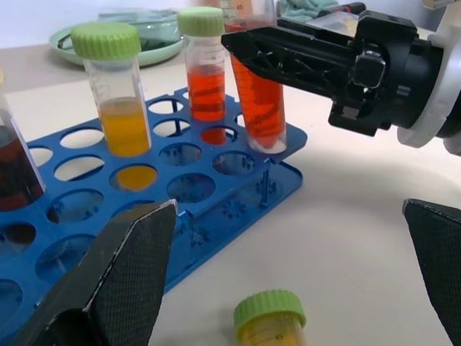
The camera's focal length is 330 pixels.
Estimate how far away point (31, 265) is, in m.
0.14
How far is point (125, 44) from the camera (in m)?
0.17
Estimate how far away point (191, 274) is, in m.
0.20
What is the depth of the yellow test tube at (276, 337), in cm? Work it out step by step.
Real span ≈ 2.9 cm
Edge pixels: (241, 343), (303, 333)
Span in the image = √((303 - 241)² + (343 - 333)²) = 63 px
Distance from the camera = focal length × real span / span in the image = 330 × 2.9 / 63 = 15.2 cm
